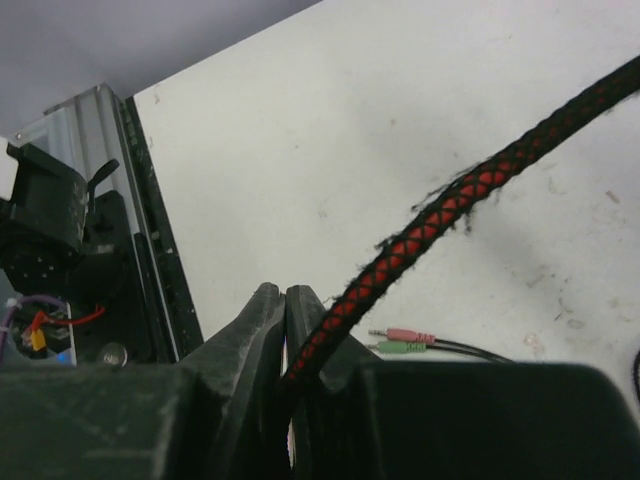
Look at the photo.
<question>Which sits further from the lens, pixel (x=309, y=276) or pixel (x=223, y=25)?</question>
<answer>Pixel (x=223, y=25), by depth.</answer>
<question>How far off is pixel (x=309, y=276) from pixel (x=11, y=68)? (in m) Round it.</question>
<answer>I get 0.45 metres.</answer>
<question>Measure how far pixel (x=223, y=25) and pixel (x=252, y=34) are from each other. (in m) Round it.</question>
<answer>Roughly 0.04 metres in a straight line.</answer>
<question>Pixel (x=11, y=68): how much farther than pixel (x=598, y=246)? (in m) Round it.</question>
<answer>About 0.15 metres.</answer>
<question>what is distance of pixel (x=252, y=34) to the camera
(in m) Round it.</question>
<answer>0.57 metres, roughly.</answer>
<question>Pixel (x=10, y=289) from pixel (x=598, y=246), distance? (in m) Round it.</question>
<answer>That's roughly 0.54 metres.</answer>
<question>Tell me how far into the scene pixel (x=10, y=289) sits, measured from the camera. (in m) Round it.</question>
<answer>Close to 0.43 metres.</answer>
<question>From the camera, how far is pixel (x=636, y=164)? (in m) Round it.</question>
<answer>Around 0.36 metres.</answer>
